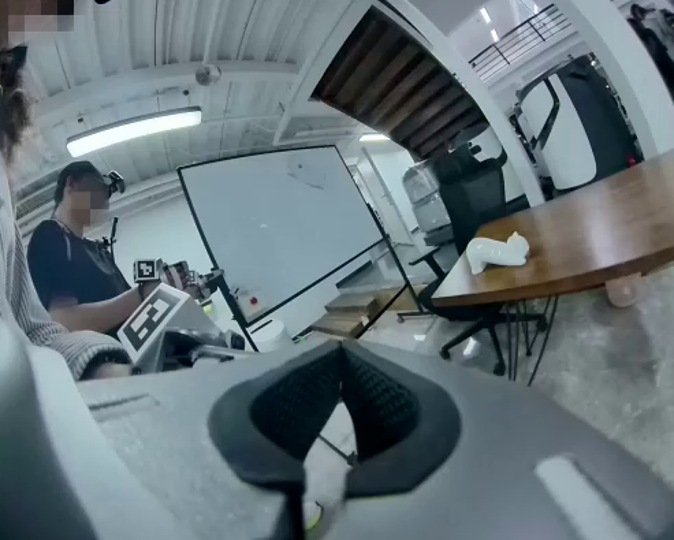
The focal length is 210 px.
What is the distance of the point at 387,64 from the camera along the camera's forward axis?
1.581 m

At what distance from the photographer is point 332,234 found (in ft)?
3.847

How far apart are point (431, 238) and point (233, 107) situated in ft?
9.146

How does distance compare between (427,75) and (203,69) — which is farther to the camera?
(427,75)

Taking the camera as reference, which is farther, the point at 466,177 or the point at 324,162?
the point at 324,162

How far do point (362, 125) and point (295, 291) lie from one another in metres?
3.323

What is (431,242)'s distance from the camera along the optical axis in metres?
2.432

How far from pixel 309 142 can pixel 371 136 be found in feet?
3.966

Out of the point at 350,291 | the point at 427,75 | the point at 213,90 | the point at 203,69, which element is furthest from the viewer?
the point at 350,291

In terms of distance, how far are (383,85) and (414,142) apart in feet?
3.582

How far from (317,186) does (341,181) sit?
18.4 cm

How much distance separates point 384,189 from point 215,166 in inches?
113.69

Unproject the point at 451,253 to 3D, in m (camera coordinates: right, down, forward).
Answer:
(1.232, -0.149, 2.045)

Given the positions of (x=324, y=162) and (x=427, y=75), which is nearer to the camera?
(x=324, y=162)

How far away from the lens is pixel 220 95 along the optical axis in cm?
145.5

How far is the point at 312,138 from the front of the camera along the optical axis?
2684 millimetres

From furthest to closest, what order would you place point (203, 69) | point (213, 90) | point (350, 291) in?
point (350, 291), point (213, 90), point (203, 69)

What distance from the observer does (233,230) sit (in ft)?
2.888

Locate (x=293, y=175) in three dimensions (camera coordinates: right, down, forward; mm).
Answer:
(-243, -510, 1039)

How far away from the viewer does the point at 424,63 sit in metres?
1.449

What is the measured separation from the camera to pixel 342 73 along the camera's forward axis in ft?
5.444

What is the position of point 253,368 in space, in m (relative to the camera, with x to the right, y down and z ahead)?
(-0.036, 0.044, 0.085)

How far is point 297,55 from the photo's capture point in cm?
138.8
